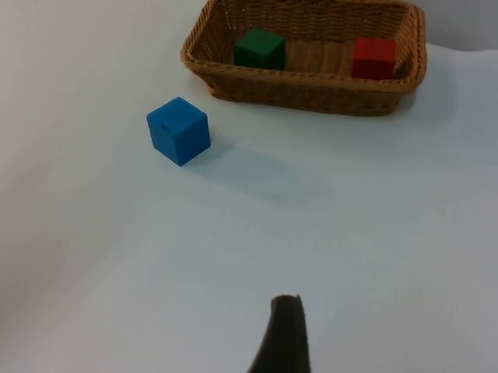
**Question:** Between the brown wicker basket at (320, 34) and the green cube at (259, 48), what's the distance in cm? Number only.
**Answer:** 13.8

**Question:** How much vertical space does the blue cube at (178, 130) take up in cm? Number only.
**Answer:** 4.9

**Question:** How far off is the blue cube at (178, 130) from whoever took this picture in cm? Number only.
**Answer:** 51.9

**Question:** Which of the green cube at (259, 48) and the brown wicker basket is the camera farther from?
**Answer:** brown wicker basket

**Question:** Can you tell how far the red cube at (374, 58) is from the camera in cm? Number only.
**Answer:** 56.9

